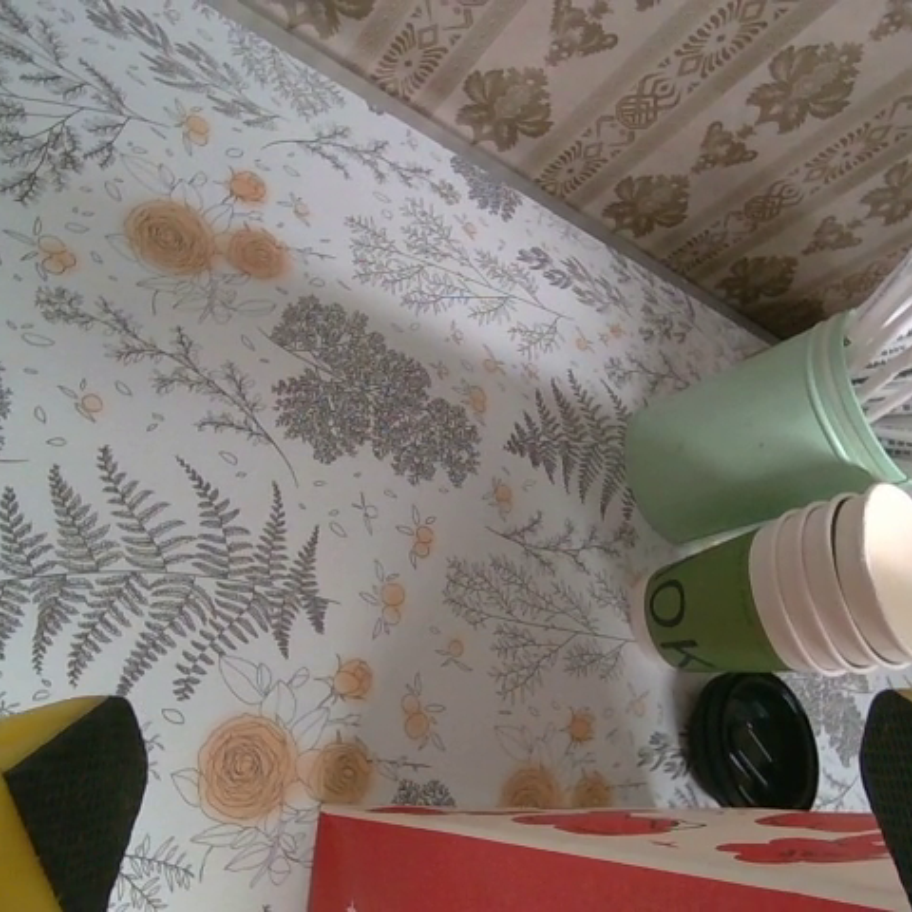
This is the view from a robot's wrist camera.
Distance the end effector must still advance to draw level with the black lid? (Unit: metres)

0.261 metres.

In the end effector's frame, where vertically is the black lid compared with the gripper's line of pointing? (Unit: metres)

Down by 0.289 metres.

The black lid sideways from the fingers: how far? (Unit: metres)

Right by 0.162 metres.

